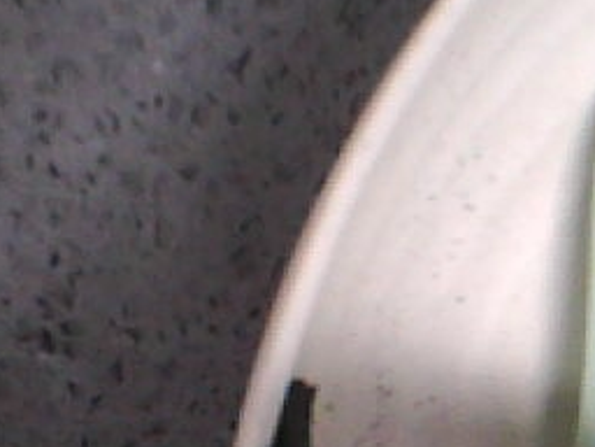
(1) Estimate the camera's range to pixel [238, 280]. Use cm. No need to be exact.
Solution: Roughly 15 cm.
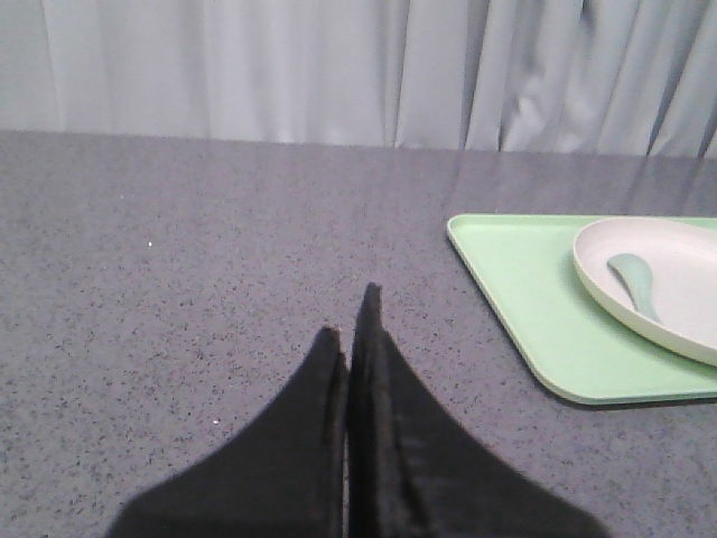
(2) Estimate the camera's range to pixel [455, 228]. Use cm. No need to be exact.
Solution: Roughly 58 cm.
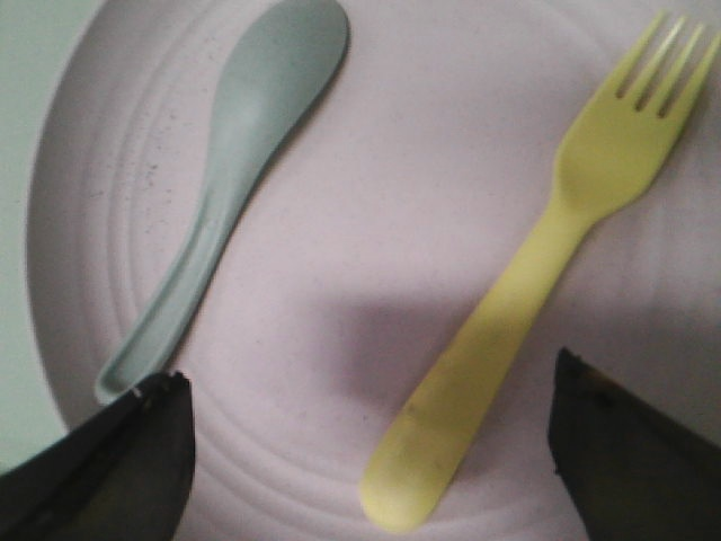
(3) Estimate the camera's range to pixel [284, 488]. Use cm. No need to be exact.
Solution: Roughly 18 cm.
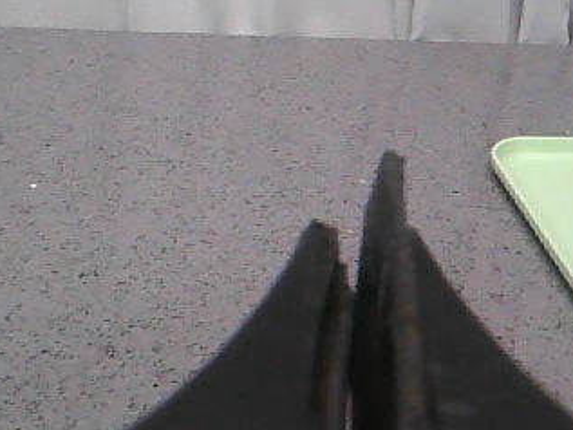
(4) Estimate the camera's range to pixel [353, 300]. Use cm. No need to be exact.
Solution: Roughly 12 cm.
